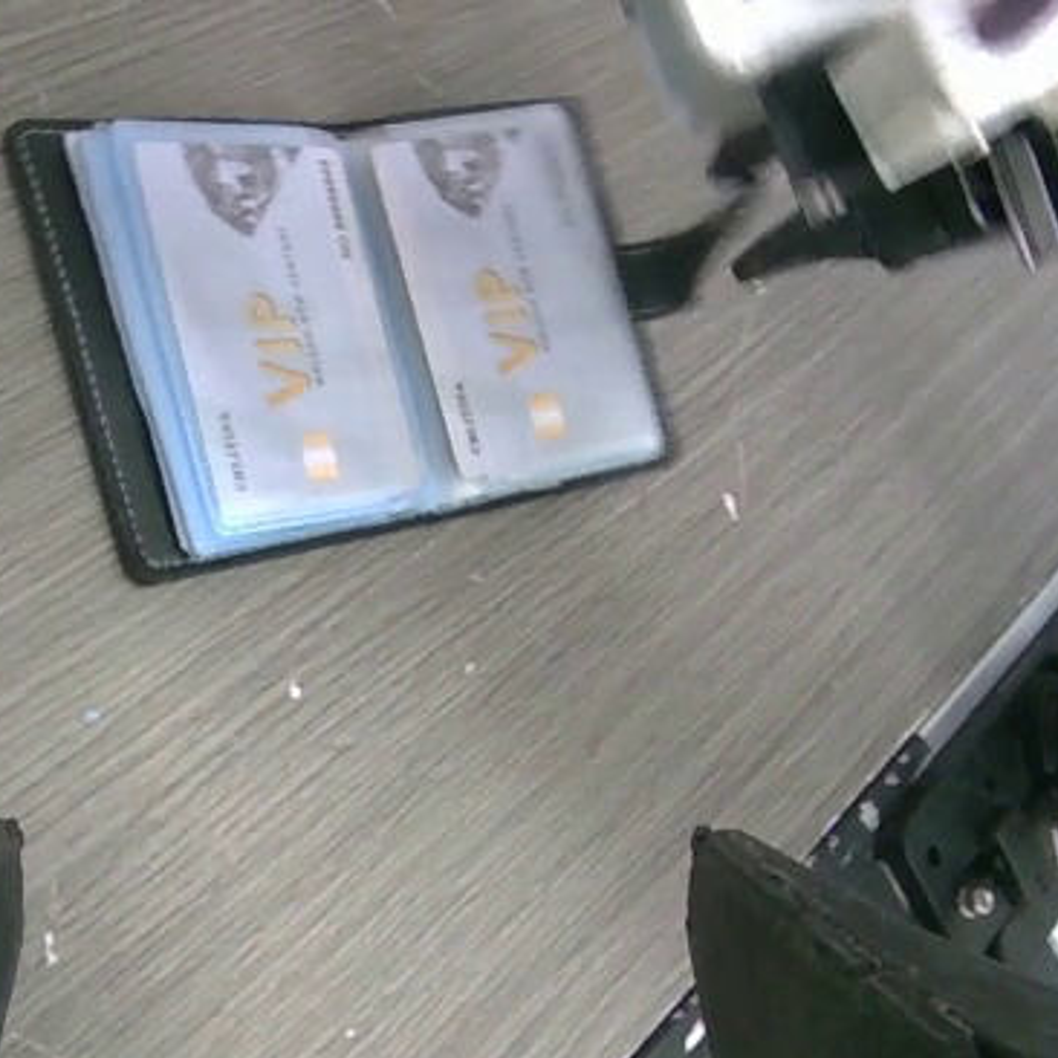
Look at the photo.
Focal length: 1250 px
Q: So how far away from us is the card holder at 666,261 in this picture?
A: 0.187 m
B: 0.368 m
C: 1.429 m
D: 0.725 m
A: B
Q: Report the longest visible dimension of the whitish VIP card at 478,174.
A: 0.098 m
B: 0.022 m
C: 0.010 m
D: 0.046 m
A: A
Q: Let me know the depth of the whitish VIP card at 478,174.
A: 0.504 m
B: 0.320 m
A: B
